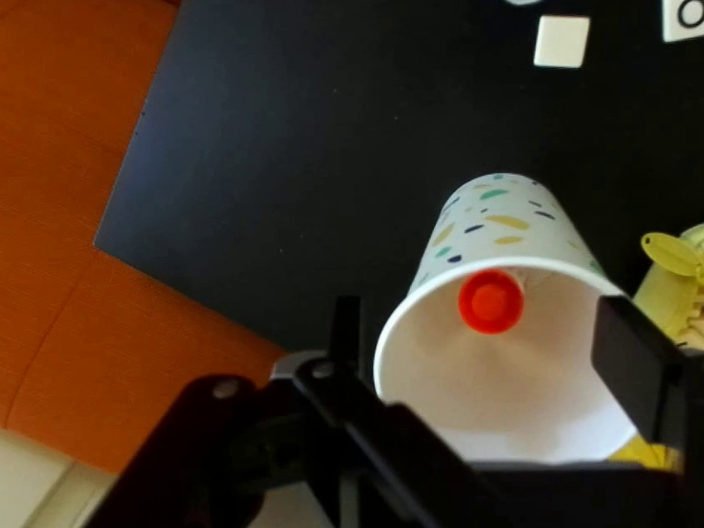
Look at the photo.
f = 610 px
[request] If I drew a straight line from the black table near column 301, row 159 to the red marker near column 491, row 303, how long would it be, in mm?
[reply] 140
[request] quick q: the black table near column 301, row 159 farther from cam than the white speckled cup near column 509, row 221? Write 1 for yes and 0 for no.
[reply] 1
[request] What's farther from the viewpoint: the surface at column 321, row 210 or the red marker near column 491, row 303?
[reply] surface at column 321, row 210
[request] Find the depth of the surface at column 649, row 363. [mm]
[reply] 132
